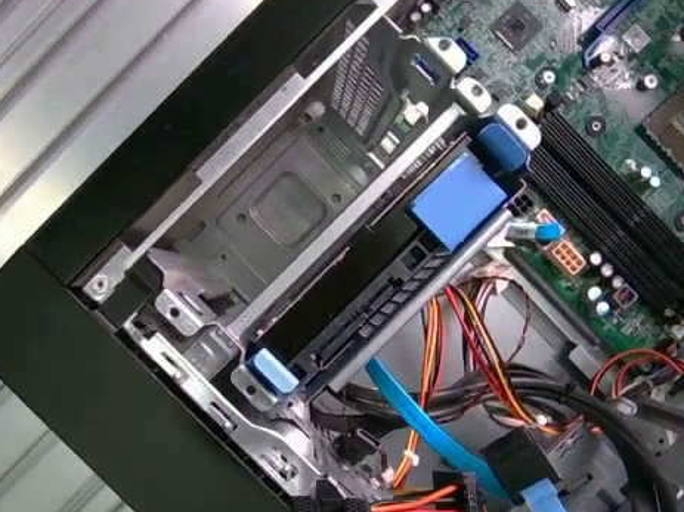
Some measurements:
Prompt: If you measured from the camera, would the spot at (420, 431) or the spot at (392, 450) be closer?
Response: The spot at (420, 431)

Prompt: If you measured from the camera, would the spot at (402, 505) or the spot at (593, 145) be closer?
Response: The spot at (402, 505)

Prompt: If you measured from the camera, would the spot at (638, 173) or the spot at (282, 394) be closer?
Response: The spot at (282, 394)

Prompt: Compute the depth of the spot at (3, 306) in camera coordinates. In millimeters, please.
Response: About 170 mm

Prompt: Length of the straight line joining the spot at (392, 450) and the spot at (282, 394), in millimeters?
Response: About 176 mm

